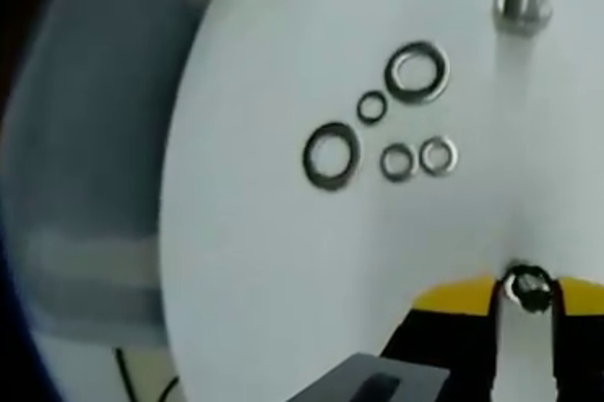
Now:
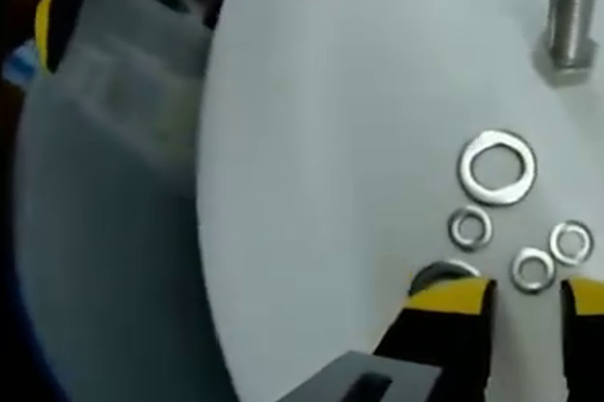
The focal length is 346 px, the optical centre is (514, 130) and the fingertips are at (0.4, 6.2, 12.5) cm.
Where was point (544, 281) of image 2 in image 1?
[404, 173]
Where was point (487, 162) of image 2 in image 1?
[414, 65]
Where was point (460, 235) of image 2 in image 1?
[365, 110]
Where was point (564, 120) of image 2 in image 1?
[491, 59]
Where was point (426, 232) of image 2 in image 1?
[344, 97]
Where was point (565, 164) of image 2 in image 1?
[472, 93]
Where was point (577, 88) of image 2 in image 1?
[518, 39]
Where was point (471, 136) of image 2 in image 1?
[413, 41]
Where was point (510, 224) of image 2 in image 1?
[404, 117]
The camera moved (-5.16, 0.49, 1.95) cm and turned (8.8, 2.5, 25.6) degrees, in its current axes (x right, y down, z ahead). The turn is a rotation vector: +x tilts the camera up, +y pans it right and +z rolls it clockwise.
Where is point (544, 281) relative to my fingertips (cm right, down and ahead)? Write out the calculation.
In image 1: (404, 173)
Lens distortion: small
Without the rotation = (404, 173) rotated by (-8.8, -2.5, -25.6) degrees = (426, 278)
Shift in x = 426 - 544 = -118 px
Pixels from centre = 426 - 514 = -88 px
Depth = (focal length * move right - pixels from centre * move ahead) / shift = (346 * (-5.16) - (-88) * 1.95) / (-118) = (-1785.36 - (-171.6)) / (-118) = -1613.76 / (-118) = 13.7 cm
Right of the camera ≈ 1.2 cm
Down from the camera ≈ 6.5 cm
Offset = (right, down, depth) - fingertips = (1.2, 6.5, 13.7) - (0.4, 6.2, 12.5) = (0.8, 0.3, 1.2) cm
Between the fingers? maybe
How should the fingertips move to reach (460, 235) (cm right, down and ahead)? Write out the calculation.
In image 1: (365, 110)
Lens distortion: too large to triangulate
Depth ≈ 13.9 cm
Right of the camera ≈ -2.3 cm
Down from the camera ≈ 4.4 cm
Offset = (right, down, depth) - fingertips = (-2.3, 4.4, 13.9) - (0.4, 6.2, 12.5) = (-2.7, -1.8, 1.4) cm
Between the fingers? maybe
